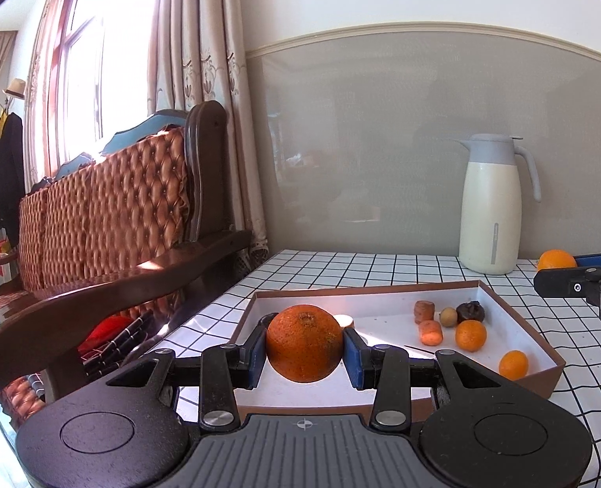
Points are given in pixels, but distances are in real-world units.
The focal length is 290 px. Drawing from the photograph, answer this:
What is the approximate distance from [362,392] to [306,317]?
17.0 cm

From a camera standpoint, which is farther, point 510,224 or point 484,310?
point 510,224

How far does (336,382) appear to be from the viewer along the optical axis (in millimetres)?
270

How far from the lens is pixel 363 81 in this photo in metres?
0.60

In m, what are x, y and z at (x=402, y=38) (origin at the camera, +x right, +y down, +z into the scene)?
(0.231, -0.485, 0.532)

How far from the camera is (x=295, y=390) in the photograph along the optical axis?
0.866 ft

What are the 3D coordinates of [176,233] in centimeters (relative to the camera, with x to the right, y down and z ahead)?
(-27.4, -2.7, 61.1)

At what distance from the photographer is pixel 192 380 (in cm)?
8.8

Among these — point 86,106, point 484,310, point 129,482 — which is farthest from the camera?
point 86,106

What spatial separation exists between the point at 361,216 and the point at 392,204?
7.9cm

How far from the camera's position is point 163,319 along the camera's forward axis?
2.024 feet

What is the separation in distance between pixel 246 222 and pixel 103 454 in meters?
0.73

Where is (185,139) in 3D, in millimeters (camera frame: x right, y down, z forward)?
(-261, -241, 607)

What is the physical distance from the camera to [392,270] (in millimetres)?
557

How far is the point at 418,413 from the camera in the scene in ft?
0.56

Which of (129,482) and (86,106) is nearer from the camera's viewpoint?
(129,482)

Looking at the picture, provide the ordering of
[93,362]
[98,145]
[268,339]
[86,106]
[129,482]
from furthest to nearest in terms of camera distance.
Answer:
[86,106]
[98,145]
[93,362]
[268,339]
[129,482]

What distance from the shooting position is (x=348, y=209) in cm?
69.3

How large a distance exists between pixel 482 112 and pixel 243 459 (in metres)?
0.71

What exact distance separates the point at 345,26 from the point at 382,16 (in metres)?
0.10

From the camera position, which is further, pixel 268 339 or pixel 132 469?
pixel 268 339

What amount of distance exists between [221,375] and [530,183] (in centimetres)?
71.8

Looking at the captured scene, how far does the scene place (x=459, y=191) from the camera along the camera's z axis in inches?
22.97
